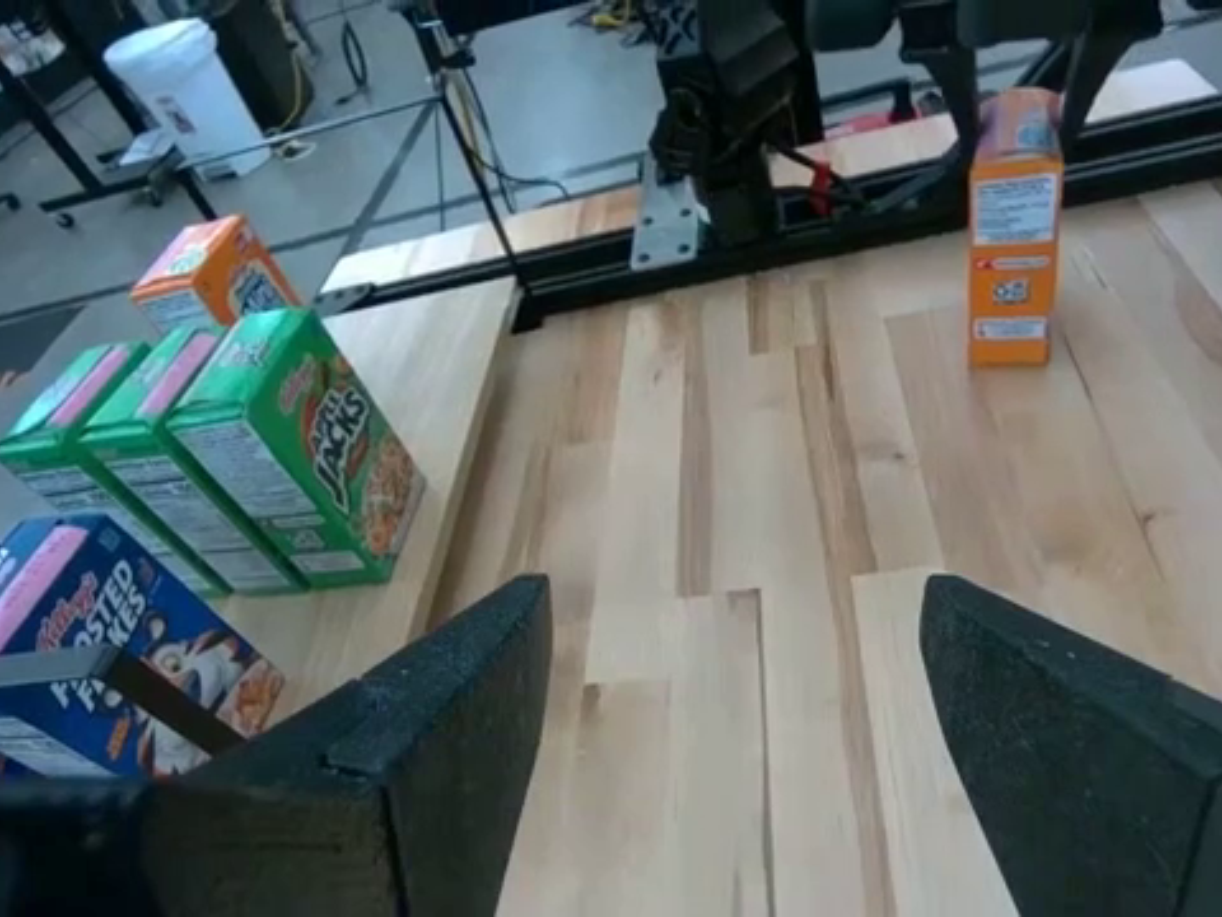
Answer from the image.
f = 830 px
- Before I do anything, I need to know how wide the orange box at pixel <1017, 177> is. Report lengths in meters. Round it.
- Close to 0.04 meters.
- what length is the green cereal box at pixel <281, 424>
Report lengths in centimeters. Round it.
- I make the green cereal box at pixel <281, 424> about 13 centimeters.
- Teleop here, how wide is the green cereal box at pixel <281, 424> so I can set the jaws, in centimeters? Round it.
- 8 centimeters
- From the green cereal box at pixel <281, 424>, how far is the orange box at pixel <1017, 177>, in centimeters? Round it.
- About 35 centimeters apart.
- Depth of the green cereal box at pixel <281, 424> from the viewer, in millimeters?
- Close to 354 millimeters.
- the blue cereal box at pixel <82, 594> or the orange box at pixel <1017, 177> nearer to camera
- Going with the blue cereal box.
